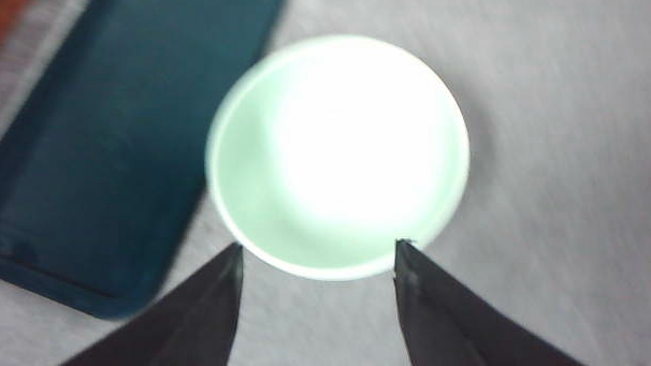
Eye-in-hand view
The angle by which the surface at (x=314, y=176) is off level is 0 deg.
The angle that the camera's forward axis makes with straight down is 20 deg.
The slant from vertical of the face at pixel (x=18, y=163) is 89 deg.
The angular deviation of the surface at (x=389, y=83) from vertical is 25 deg.
